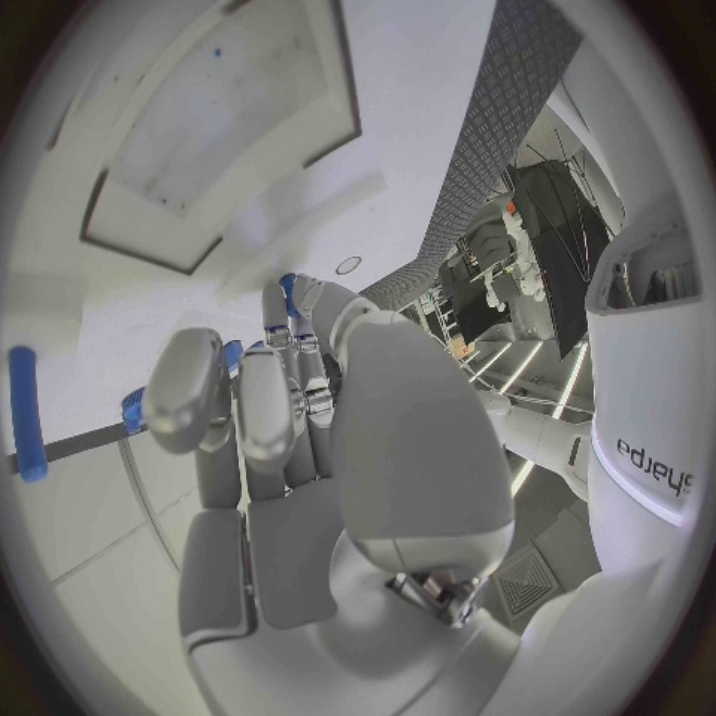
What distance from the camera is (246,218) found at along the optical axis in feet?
0.221

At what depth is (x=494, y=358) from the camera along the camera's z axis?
267.0 centimetres

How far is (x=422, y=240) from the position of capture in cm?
20.7

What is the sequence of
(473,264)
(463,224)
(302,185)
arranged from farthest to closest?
(473,264) → (463,224) → (302,185)

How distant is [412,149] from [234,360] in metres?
0.177

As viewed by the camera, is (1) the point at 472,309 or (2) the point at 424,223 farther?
(1) the point at 472,309

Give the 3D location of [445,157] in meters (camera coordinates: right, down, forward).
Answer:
(0.057, -0.095, 0.090)

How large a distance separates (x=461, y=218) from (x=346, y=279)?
0.144 m

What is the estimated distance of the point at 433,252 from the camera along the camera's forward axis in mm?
259

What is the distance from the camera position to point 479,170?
0.369 ft

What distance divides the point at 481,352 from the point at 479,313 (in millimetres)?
1079

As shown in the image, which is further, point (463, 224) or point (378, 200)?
point (463, 224)

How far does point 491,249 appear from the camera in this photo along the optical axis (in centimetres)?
120.3

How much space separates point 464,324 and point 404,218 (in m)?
2.537

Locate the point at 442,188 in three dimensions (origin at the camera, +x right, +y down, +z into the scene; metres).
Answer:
(0.072, -0.106, 0.128)

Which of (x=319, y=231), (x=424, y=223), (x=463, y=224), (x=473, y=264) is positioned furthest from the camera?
(x=473, y=264)

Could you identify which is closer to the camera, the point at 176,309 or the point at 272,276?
the point at 176,309

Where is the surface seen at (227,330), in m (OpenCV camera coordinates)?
(-0.097, -0.016, 0.142)

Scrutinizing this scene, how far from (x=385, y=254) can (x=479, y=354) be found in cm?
355.9

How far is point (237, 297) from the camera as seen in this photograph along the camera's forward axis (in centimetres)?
11.4

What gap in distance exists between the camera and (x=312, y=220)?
3.55 inches

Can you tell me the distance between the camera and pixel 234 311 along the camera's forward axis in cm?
12.5

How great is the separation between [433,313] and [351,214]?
3.203 m
